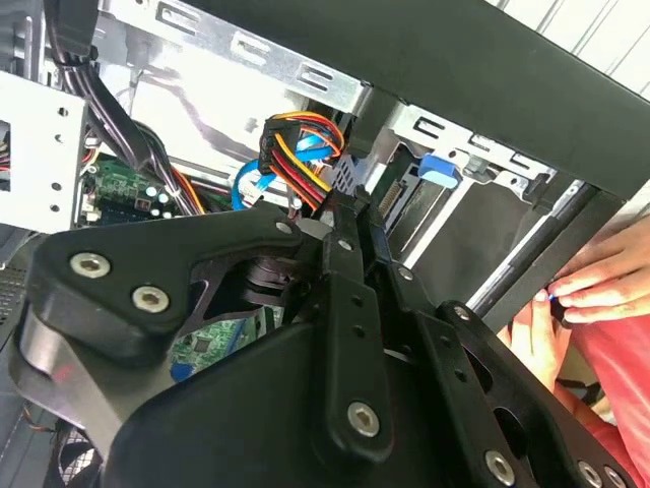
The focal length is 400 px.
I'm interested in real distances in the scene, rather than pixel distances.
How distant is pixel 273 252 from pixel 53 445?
0.371 m

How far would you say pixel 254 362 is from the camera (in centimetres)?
7.4

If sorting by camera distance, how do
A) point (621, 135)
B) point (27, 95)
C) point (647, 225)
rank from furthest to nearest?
point (647, 225) → point (621, 135) → point (27, 95)

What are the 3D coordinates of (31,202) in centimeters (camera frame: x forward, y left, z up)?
(15.2, 11.2, 1.5)

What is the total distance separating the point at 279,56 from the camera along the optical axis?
127 millimetres

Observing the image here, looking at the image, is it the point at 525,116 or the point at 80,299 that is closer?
the point at 80,299

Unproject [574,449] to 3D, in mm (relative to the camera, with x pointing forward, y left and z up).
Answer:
(84, -53, -44)

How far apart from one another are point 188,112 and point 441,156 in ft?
0.688

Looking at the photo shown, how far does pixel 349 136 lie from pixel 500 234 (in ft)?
0.377

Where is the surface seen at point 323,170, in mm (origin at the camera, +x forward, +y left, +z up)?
(256, 0, 45)

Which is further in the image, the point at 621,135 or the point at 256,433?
the point at 621,135

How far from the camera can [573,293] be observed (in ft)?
1.393

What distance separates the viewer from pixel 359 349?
3.12 inches

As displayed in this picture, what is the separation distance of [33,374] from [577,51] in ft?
1.279

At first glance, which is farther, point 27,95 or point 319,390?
point 27,95

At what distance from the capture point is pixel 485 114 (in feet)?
0.475

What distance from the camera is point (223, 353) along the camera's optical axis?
1.462 feet

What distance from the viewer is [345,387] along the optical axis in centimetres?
6.9

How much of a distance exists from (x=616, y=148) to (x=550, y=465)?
0.136 m

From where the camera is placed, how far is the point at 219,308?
105 mm

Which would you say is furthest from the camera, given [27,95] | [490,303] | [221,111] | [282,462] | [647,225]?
[647,225]

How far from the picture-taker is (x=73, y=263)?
7.0cm

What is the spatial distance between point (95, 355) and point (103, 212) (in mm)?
276
